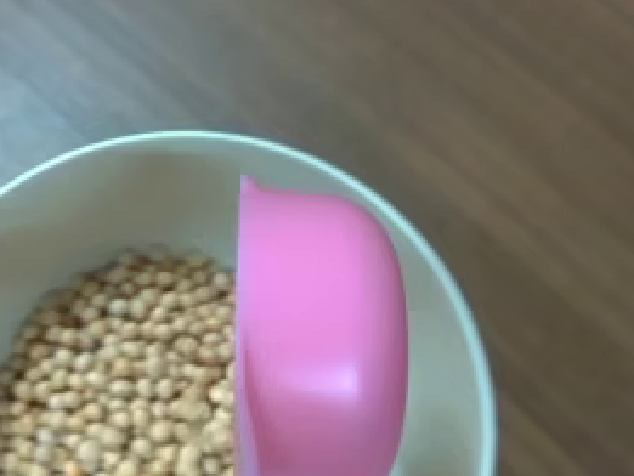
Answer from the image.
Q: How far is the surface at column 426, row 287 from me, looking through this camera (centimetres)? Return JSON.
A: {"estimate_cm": 23.4}
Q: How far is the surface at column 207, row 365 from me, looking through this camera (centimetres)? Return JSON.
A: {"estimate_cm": 25.6}
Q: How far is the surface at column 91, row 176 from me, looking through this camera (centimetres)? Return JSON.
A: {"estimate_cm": 24.0}
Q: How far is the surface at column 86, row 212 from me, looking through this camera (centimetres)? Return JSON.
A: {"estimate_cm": 24.9}
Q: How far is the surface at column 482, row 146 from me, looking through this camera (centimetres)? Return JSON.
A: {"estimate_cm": 37.4}
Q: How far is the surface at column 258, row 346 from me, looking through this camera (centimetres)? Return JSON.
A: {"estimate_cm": 13.7}
